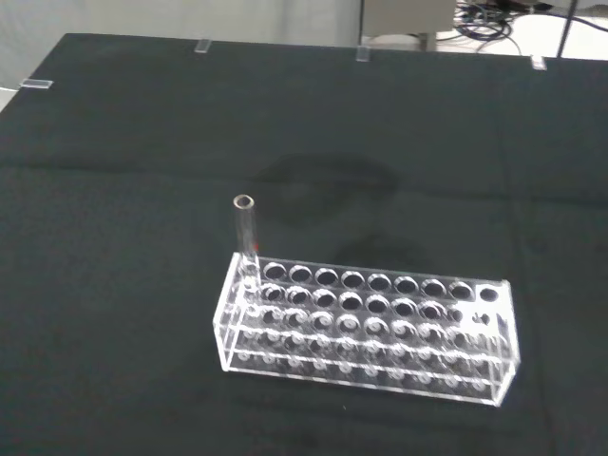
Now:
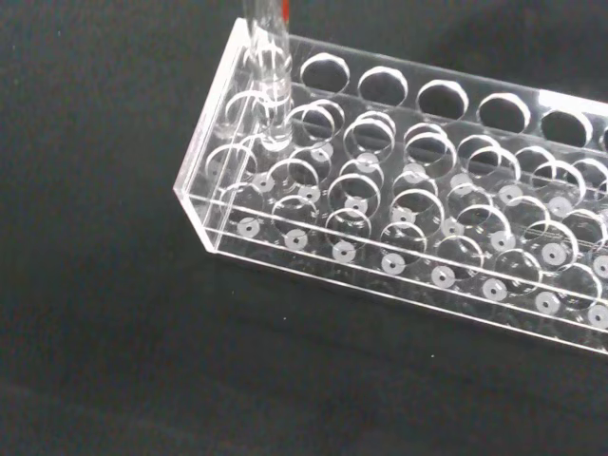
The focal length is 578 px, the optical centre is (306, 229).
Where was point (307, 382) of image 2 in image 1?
[281, 425]
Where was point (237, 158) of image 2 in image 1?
[238, 313]
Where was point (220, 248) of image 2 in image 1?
[231, 365]
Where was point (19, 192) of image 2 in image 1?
[122, 352]
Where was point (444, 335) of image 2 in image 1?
[349, 394]
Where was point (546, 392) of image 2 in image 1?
[403, 415]
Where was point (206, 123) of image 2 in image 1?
[224, 295]
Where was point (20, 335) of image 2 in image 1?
[128, 421]
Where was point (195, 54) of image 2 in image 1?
[209, 276]
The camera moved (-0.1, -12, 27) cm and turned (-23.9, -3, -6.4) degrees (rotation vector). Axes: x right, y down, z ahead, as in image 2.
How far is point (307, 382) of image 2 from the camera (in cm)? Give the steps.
In image 1: (281, 425)
Lens distortion: small
Without the rotation = (281, 425) rotated by (23.9, 3, 6.4) degrees = (305, 175)
Disparity in y = 175 - 382 = -207 px
Pixels from centre = 175 - 229 = -54 px
Depth = (focal length × move down - pixels from centre × move ahead) / disparity = (578 × (-12) - (-54) × 27) / (-207) = (-6936 - (-1458)) / (-207) = -5478 / (-207) = 26.5 cm
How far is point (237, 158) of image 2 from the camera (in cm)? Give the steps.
In image 1: (238, 313)
Lens distortion: small
Without the rotation = (238, 313) rotated by (23.9, 3, 6.4) degrees = (272, 61)
Disparity in y = 61 - 158 = -97 px
Pixels from centre = 61 - 229 = -168 px
Depth = (focal length × move down - pixels from centre × move ahead) / disparity = (578 × (-12) - (-168) × 27) / (-97) = (-6936 - (-4536)) / (-97) = -2400 / (-97) = 24.7 cm
